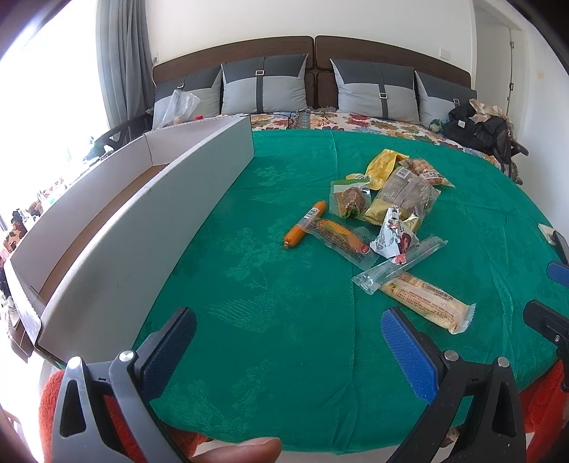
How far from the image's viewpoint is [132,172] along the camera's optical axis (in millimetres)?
430

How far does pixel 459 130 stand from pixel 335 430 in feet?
5.01

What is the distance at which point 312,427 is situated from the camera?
12.1 cm

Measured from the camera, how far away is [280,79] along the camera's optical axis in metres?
1.07

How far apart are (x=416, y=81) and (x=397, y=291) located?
5.332ft

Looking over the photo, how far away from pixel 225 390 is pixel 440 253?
28.6cm

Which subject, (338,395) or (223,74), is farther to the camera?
(223,74)

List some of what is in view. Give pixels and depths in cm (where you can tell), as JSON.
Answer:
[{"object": "green embossed bedspread", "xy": [285, 321], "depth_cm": 19.1}, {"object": "yellow pouch", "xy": [382, 167], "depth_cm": 36.7}, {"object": "small green-edged packet", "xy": [350, 201], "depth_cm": 27.9}, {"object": "crumpled cartoon-printed wrapper", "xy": [393, 239], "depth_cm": 19.5}, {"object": "long clear tube packet", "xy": [399, 269]}, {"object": "clear plastic bag", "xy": [180, 107]}]

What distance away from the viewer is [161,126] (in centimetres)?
112.6

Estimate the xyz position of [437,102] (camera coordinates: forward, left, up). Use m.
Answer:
(0.979, -1.018, 0.959)

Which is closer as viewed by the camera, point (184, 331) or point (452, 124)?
point (184, 331)

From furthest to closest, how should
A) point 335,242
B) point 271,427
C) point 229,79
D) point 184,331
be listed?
1. point 229,79
2. point 335,242
3. point 271,427
4. point 184,331

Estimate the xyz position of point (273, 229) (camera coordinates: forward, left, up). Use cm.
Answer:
(28.2, 1.8, 2.0)

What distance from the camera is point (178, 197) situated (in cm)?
23.2

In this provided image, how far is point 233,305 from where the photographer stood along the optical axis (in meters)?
0.20

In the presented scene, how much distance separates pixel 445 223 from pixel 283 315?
0.28 meters

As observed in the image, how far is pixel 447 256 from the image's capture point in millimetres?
230

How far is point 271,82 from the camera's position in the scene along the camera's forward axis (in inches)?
42.32
